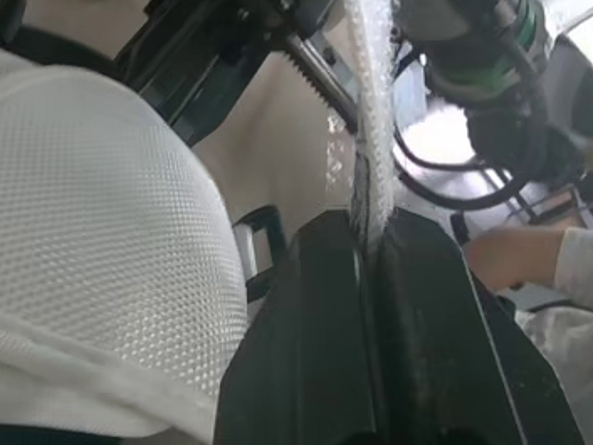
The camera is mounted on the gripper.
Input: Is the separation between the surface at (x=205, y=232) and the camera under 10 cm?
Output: no
